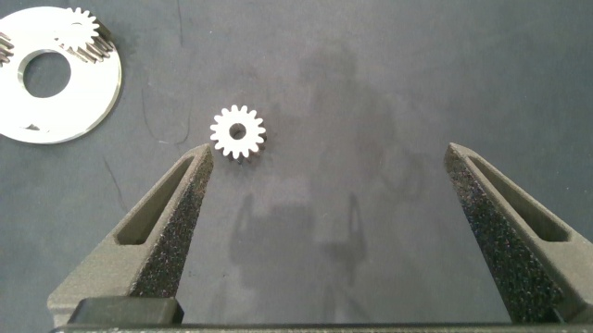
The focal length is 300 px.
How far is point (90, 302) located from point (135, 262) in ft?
0.039

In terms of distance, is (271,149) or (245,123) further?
(271,149)

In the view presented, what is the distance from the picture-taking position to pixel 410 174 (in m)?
0.311

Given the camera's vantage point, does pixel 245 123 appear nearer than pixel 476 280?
Yes

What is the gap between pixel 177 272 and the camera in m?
0.092

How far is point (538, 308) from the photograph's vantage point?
0.074 meters

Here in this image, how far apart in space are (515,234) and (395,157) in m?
0.236

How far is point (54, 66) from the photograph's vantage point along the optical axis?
302 mm

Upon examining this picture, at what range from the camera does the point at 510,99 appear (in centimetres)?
32.9

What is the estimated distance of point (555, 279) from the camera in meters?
0.068

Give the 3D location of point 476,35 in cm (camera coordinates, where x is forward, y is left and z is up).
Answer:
(33.6, -19.8, 14.8)

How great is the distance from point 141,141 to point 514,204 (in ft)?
1.008

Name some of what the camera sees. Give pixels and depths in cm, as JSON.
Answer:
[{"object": "plate", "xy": [56, 79], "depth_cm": 30.1}]

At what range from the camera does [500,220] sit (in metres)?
0.088

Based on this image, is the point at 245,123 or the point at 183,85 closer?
the point at 245,123

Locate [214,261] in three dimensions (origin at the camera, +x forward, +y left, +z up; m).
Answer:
(0.289, 0.083, -0.091)

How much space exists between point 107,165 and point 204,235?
119 mm

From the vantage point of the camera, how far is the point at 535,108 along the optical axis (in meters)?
0.329
